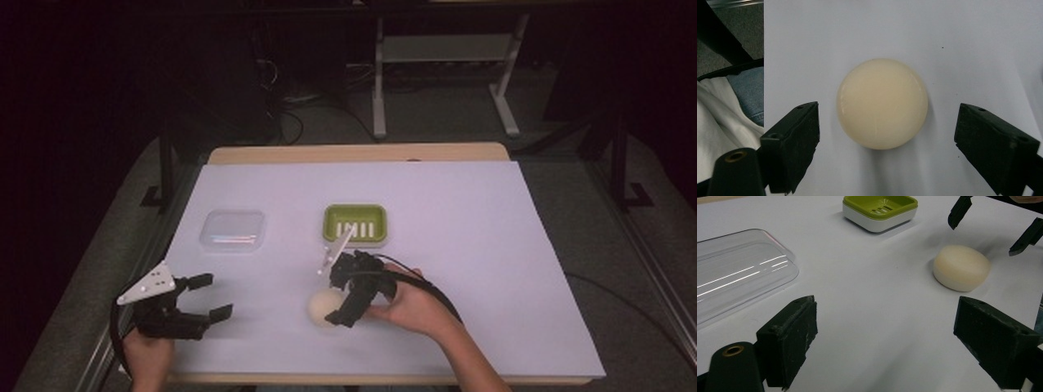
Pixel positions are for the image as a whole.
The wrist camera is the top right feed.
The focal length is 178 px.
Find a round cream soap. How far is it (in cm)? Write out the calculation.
Pixel: (882, 103)
Endpoints: (837, 104), (927, 104)
Apparent size = 927 − 837 = 90 px
Actual size ≈ 6.2 cm
Depth = focal length × actual size ÷ apparent size = 178 × 6.2 ÷ 90 = 12.3 cm
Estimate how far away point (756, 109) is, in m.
0.269
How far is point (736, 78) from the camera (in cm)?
29.8
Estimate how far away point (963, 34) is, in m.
0.167
